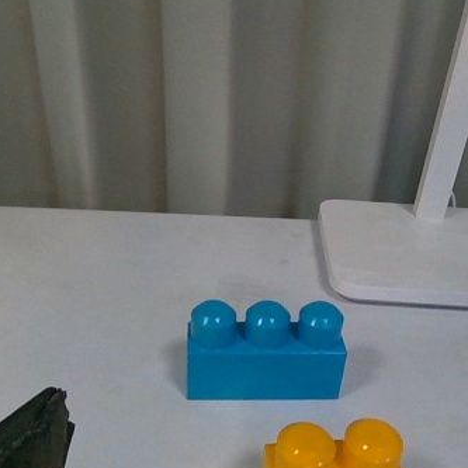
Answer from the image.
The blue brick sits 23 cm from the gripper's fingertips.
